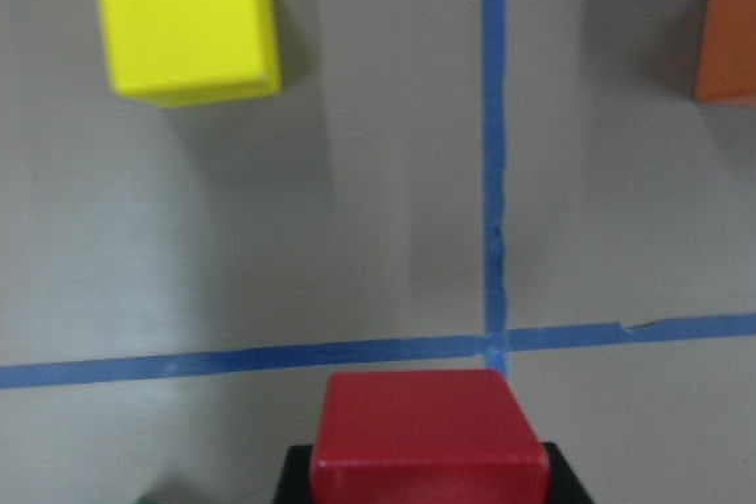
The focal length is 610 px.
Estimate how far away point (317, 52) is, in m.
0.244
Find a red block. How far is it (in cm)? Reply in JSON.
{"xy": [428, 467], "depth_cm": 12.8}
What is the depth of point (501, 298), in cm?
26.2
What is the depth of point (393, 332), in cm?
26.2
